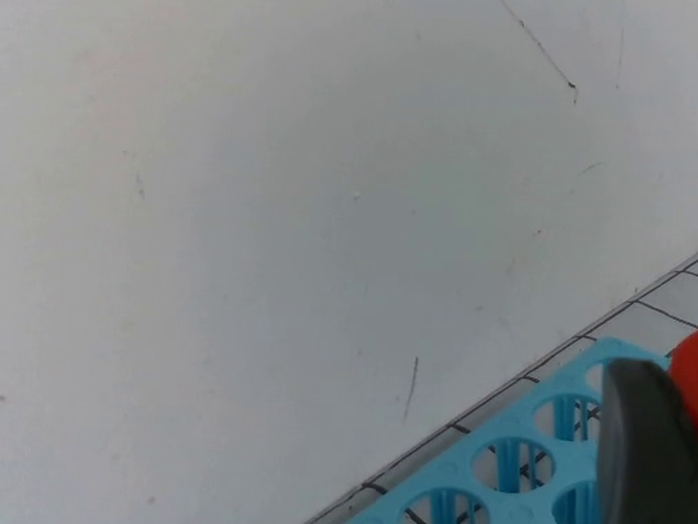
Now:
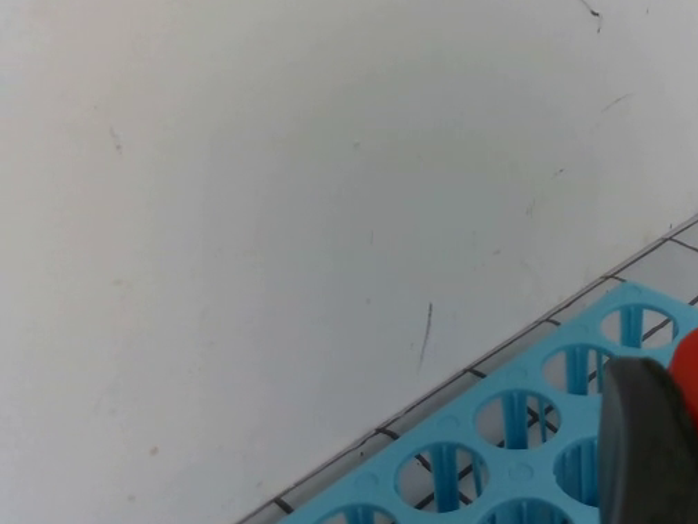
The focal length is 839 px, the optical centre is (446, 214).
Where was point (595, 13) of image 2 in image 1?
[571, 85]
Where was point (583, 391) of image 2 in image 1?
[572, 439]
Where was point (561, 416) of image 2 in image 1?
[555, 461]
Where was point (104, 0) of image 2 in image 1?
[138, 54]
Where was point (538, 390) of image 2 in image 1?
[530, 437]
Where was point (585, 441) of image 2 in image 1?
[579, 485]
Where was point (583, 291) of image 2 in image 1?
[558, 350]
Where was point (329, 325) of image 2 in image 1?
[323, 376]
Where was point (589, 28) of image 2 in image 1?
[566, 99]
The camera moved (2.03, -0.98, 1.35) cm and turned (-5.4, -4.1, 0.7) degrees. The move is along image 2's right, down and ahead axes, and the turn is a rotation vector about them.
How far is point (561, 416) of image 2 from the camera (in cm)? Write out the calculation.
Match in image 1: (555, 461)
Lens distortion: small
With the camera's turn undone = (555, 461) rotated by (5.4, 4.1, -0.7) degrees = (616, 378)
Parallax in x = 616 - 561 = 55 px
Pixels from centre = 616 - 446 = 170 px
Depth = (focal length × move right - pixels from centre × move ahead) / parallax = (839 × 2.03 - 170 × 1.35) / 55 = (1703.17 - 229.5) / 55 = 1473.67 / 55 = 26.8 cm
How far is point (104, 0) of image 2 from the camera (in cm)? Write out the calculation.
Match in image 1: (138, 54)
Lens distortion: small
With the camera's turn undone = (138, 54) rotated by (5.4, 4.1, -0.7) degrees = (196, -21)
Parallax in x = 196 - 104 = 92 px
Pixels from centre = 196 - 446 = -250 px
Depth = (focal length × move right - pixels from centre × move ahead) / parallax = (839 × 2.03 - (-250) × 1.35) / 92 = (1703.17 - (-337.5)) / 92 = 2040.67 / 92 = 22.2 cm
